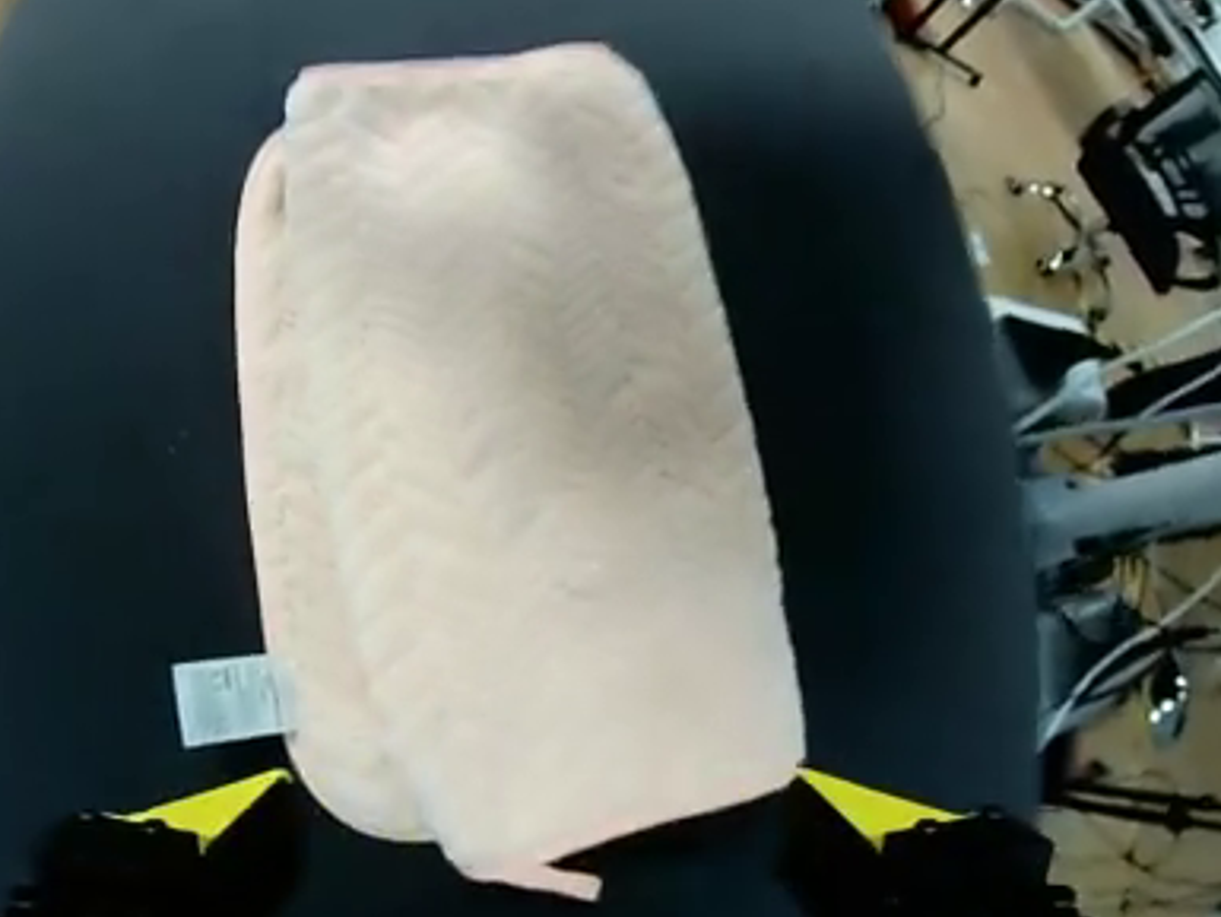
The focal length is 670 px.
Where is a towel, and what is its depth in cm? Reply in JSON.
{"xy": [515, 550], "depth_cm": 23.7}
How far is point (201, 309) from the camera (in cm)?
25.3
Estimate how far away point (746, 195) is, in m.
0.320
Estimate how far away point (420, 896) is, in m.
0.244
